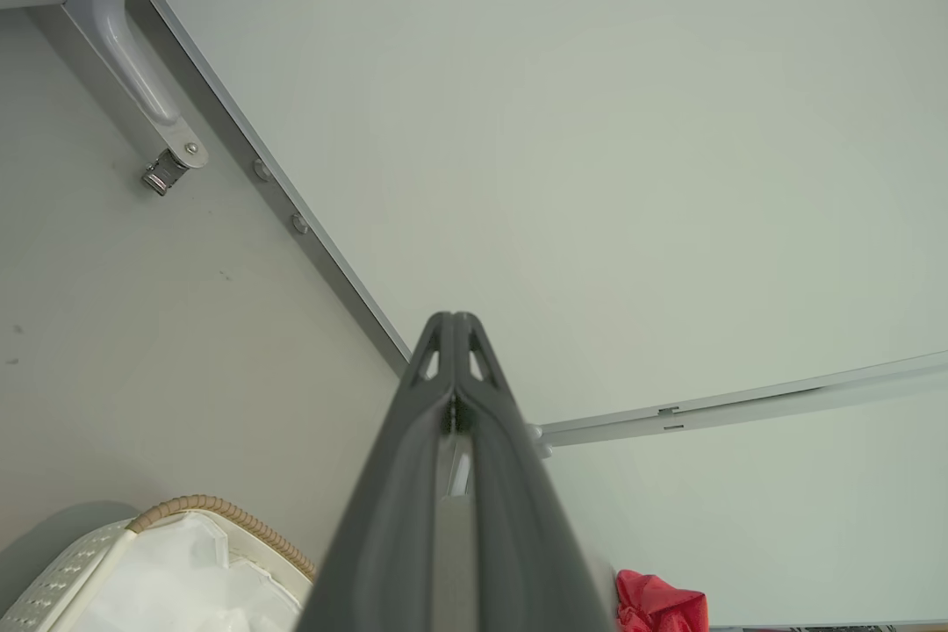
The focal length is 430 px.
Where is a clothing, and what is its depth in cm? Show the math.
Position in the image: (659, 605)
Endpoints: (619, 600), (706, 600)
Apparent span = 706 − 619 = 87 px
Actual span ≈ 11.2 cm
Distance from the camera = focal length × actual span ÷ apparent span = 430 × 11.2 ÷ 87 = 55.4 cm
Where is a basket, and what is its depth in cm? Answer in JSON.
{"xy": [142, 570], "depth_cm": 31.7}
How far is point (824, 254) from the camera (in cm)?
55.6
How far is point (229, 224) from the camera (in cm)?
54.6
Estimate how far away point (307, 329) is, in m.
0.643
